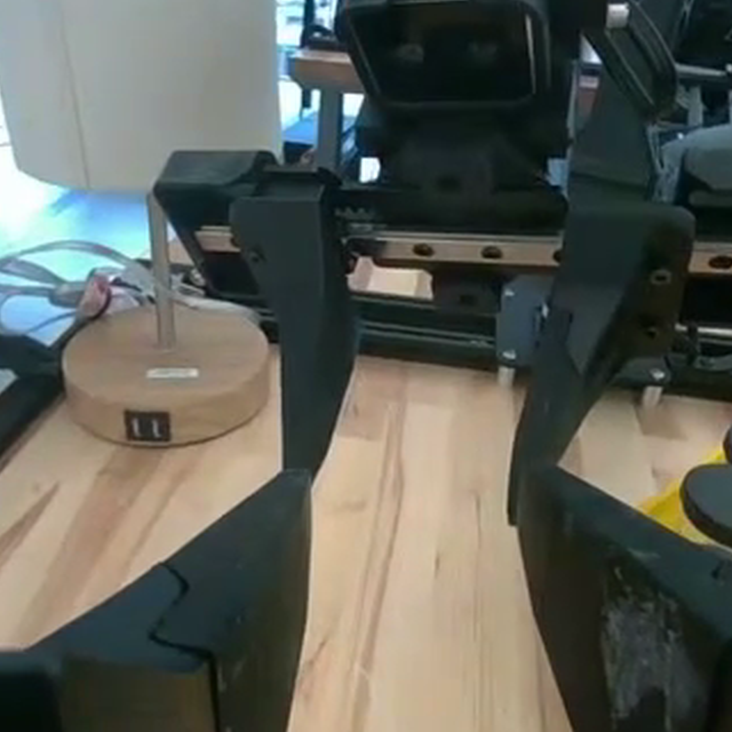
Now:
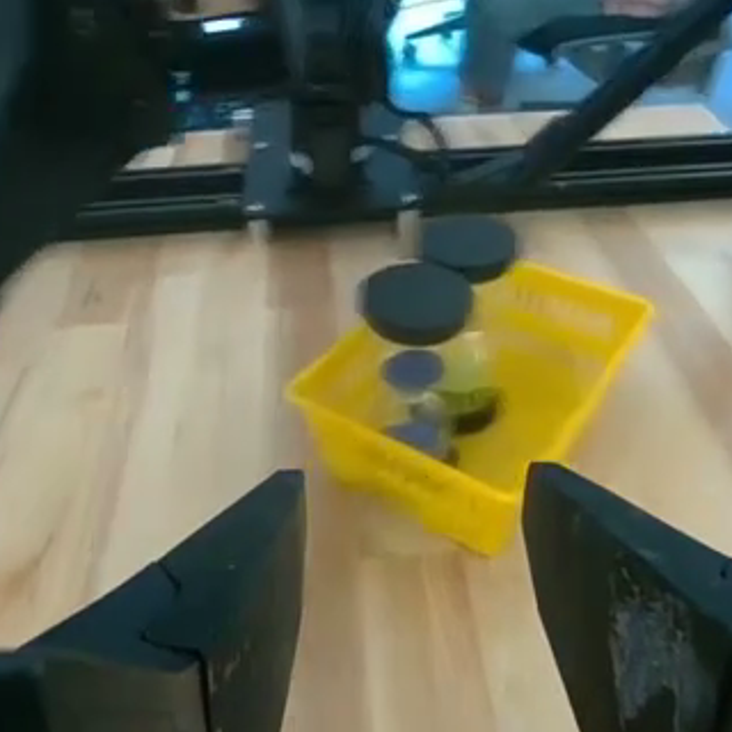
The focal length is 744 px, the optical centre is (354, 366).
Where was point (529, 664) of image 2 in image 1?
out of view
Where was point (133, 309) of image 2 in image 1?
[389, 431]
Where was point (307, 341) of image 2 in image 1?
hidden
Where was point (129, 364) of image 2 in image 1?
[387, 484]
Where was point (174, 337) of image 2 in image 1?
[429, 466]
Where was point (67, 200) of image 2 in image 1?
moved
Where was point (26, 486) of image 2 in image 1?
hidden
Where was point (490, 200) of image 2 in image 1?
out of view
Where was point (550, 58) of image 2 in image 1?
out of view
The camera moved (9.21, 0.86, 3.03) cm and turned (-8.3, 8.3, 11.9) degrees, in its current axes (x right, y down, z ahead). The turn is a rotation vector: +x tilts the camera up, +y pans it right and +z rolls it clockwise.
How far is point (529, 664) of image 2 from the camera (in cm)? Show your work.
Same point in image 1: out of view, so can't triangulate
Depth ≈ 28.0 cm
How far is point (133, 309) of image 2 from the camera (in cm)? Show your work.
Same point in image 1: (389, 431)
Lens distortion: small
With the camera's turn undone = (389, 431) rotated by (8.3, -8.3, -11.9) degrees = (283, 326)
Parallax in x = 283 - 133 = 150 px
Pixels from centre = 283 - 354 = -71 px
Depth = (focal length × move right - pixels from centre × move ahead) / parallax = (744 × 9.21 - (-71) × 3.03) / 150 = (6852.24 - (-215.13)) / 150 = 7067.37 / 150 = 47.1 cm
